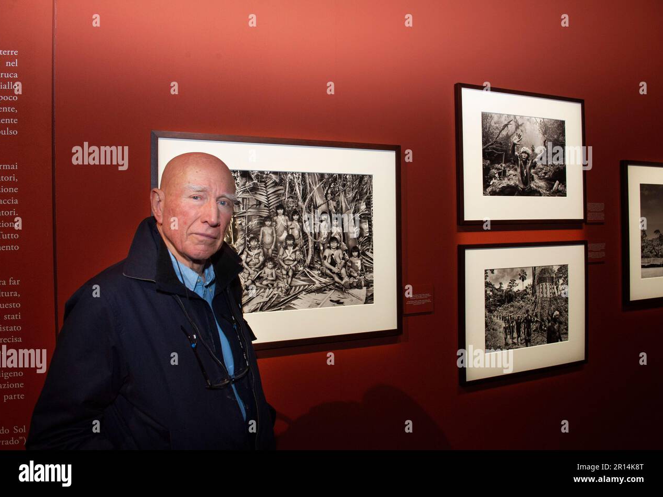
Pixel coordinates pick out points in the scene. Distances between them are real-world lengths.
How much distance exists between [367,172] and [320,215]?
346mm

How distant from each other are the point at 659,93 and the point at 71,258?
3.81 m

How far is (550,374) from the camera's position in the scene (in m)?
2.56

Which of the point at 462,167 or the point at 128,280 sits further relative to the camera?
the point at 462,167

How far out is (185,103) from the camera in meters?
1.76

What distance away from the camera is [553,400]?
2.57m

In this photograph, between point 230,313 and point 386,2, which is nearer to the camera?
point 230,313

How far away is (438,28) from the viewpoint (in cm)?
223

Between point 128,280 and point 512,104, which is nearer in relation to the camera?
point 128,280

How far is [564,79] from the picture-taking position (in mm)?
2571

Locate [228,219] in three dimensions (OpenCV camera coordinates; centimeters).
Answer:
(-36, -10, 140)

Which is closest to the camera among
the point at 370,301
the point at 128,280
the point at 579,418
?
the point at 128,280

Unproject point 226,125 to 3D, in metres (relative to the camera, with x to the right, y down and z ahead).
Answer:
(-0.48, -0.55, 1.82)

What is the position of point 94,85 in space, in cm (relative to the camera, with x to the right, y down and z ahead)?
(-98, -67, 166)

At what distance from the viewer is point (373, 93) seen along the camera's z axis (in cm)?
210

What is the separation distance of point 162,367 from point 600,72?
3.12 metres

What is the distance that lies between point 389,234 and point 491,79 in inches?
44.7

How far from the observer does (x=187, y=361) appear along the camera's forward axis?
1.31 meters

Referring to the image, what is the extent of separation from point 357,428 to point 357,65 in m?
1.87

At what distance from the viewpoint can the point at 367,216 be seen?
205 centimetres

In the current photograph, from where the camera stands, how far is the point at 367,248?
206cm

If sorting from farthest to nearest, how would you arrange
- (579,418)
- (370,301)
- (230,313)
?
(579,418), (370,301), (230,313)

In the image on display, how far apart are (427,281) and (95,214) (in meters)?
1.65
